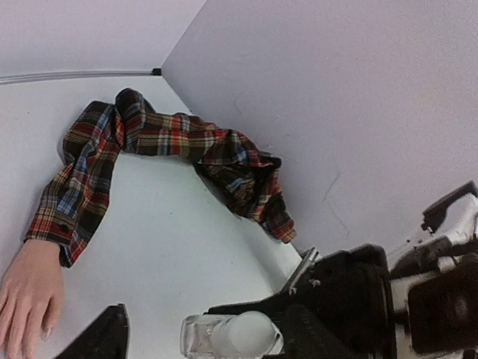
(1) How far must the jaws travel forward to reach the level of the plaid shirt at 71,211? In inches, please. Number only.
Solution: 10
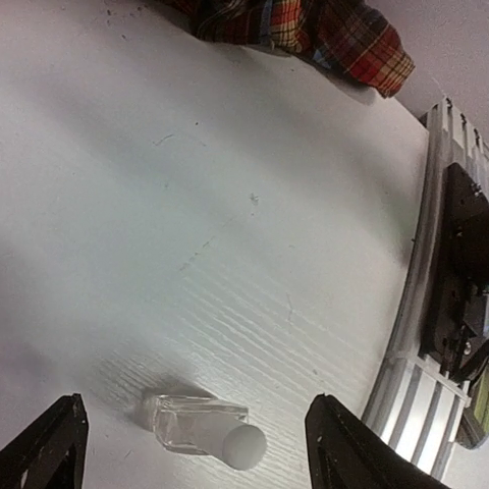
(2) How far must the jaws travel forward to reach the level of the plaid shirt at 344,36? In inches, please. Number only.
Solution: 9
